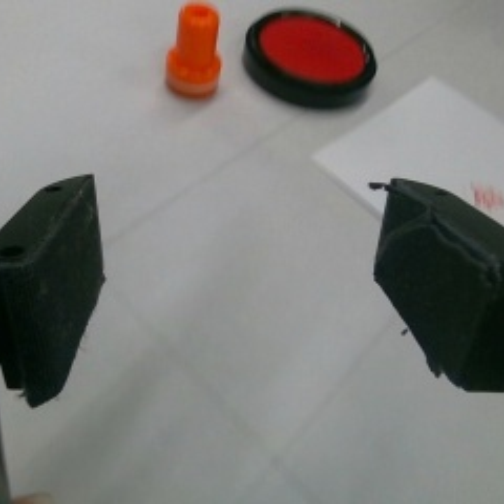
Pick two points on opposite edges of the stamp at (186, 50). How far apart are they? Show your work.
Actual span ≈ 2.2 cm
Edges: (169, 50), (217, 50)
Span in pixels = 217 − 169 = 48 px
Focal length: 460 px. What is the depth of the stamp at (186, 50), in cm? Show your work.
Distance from the camera = focal length × actual span / span in pixels = 460 × 2.2 / 48 = 21.1 cm
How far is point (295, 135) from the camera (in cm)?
21.2
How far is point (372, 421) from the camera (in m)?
0.14
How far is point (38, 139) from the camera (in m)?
0.19
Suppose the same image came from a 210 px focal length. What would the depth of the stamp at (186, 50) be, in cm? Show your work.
Distance from the camera = focal length × actual span / span in pixels = 210 × 2.2 / 48 = 9.6 cm
